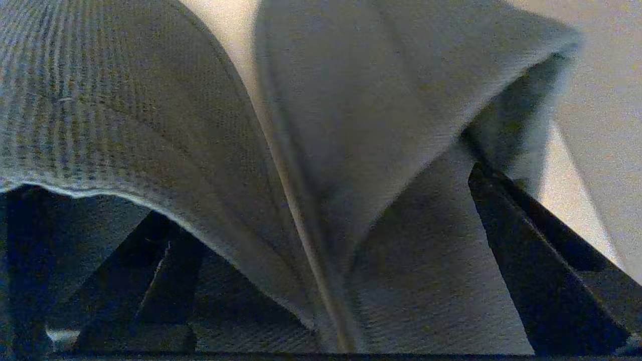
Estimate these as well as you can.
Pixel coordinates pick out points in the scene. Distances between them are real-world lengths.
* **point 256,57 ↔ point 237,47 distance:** 0.4 in
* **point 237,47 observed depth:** 5.9 in
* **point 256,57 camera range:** 5.9 in
